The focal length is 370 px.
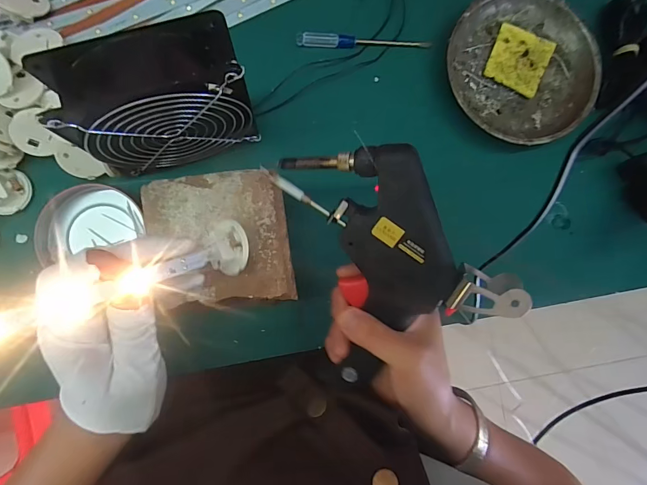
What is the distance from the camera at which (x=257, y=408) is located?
11.61 inches

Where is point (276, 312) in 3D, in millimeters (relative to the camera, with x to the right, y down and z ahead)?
(-43, 64, 339)

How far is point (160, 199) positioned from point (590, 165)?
0.387m

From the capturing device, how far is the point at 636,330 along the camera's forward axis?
1.381 feet

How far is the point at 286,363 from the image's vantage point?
1.069 feet

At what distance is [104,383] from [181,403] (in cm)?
11.3

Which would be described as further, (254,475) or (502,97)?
(502,97)

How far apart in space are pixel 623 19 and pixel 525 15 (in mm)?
87

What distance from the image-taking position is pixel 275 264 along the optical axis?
28.6cm

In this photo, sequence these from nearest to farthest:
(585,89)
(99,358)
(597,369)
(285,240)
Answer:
(99,358), (285,240), (585,89), (597,369)

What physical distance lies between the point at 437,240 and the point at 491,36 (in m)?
0.249

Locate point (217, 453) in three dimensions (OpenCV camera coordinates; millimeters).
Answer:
(-75, 150, 263)

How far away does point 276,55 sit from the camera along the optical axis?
0.340 m

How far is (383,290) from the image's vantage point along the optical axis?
25.9 cm

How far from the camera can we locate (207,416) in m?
0.290

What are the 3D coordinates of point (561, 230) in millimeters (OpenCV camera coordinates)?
(234, -12, 364)

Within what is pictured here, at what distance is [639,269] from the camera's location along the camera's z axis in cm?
36.5

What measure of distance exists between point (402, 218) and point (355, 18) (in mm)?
230

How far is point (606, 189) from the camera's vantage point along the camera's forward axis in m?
0.355

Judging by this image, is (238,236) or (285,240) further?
(285,240)

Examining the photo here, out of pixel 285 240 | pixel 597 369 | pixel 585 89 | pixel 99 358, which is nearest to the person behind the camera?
pixel 99 358

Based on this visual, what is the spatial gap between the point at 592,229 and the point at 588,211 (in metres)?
0.018

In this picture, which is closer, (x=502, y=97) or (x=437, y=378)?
(x=437, y=378)
